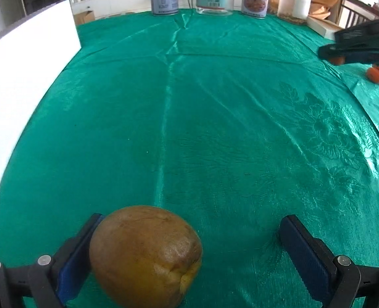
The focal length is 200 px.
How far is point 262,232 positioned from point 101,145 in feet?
0.422

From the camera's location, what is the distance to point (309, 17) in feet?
1.248

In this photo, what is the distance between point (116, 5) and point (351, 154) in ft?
9.518

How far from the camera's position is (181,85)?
19.3 centimetres

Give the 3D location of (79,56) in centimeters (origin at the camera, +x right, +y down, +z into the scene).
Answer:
(-17.5, -15.5, 26.3)

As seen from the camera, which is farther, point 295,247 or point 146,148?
point 146,148

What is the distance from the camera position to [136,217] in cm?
7.4

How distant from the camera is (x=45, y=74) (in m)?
0.203

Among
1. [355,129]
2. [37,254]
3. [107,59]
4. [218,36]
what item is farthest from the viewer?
[218,36]

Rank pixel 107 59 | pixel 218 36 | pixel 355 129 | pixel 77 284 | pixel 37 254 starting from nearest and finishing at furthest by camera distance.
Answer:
1. pixel 77 284
2. pixel 37 254
3. pixel 355 129
4. pixel 107 59
5. pixel 218 36

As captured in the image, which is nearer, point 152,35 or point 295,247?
point 295,247

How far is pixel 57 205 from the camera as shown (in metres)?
0.117

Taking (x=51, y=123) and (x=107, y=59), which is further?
(x=107, y=59)

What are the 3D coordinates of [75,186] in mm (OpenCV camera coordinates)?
(-80, 23, 126)

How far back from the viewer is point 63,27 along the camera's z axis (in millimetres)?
220

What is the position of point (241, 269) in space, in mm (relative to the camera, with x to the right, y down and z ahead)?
(28, 62, 94)

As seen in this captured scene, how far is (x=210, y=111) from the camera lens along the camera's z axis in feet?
0.554

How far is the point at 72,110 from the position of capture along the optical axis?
17.8 centimetres

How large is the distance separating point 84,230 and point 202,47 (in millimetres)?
257

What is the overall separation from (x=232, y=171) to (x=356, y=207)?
0.102 m

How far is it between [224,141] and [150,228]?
9.6 centimetres

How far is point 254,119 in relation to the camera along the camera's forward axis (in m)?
0.163
